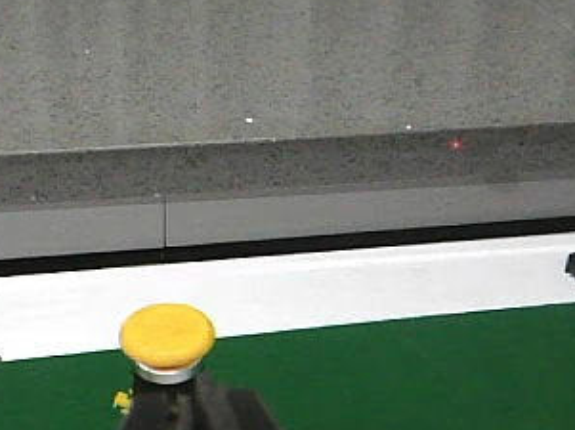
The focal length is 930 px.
Query: What's the actual width across the yellow button near 159,327, in centimeters?
Result: 3.1 cm
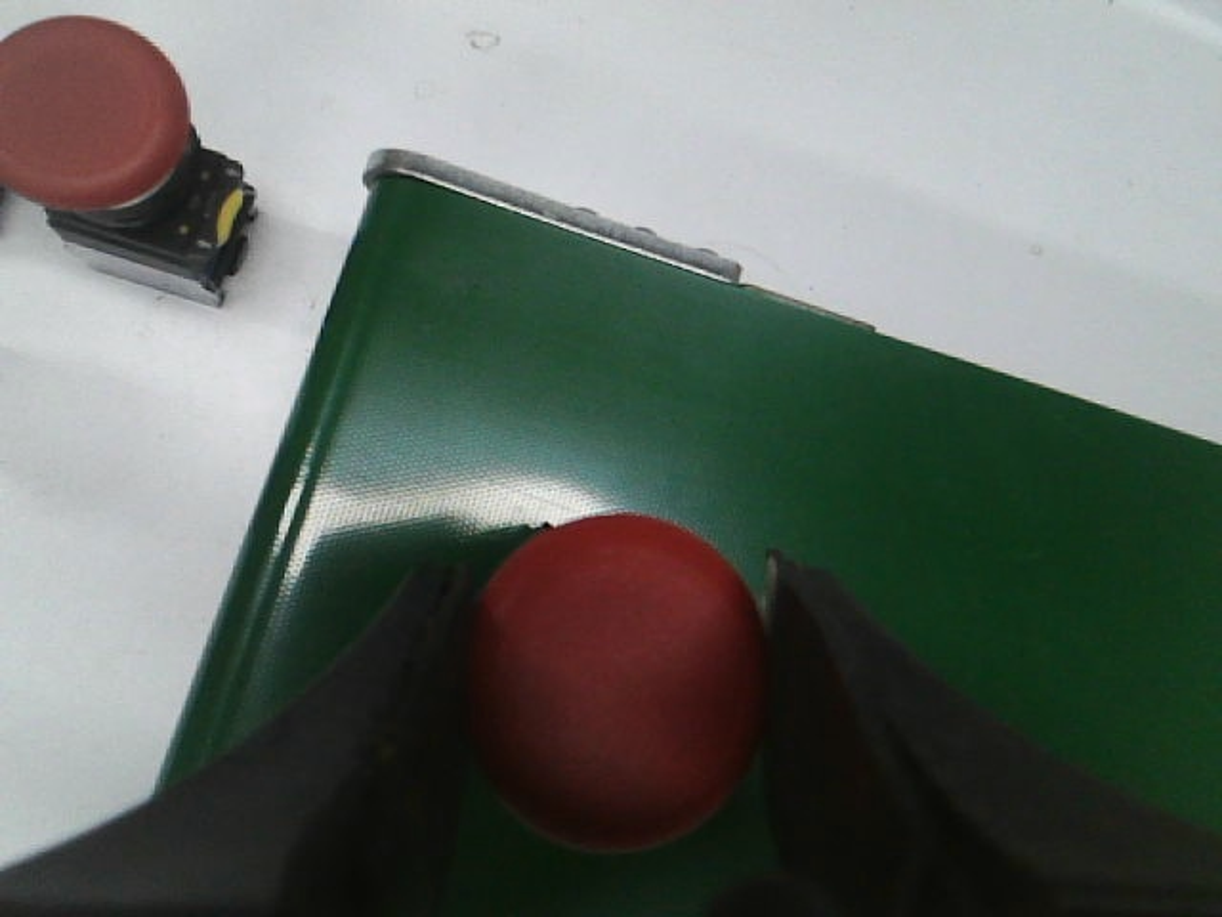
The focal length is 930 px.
Query: What's the actual width across the red button near 617,640, in centimeters?
Result: 3.7 cm
